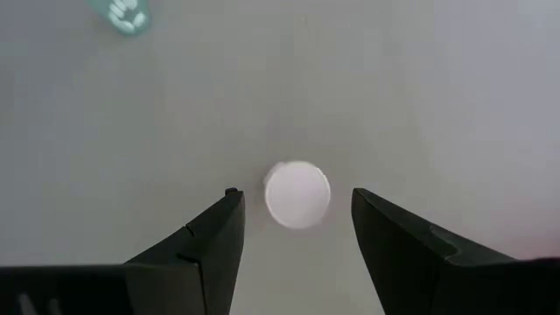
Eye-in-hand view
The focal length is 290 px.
### Robot hand: nearer to the teal bin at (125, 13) or to the white cap?
the white cap

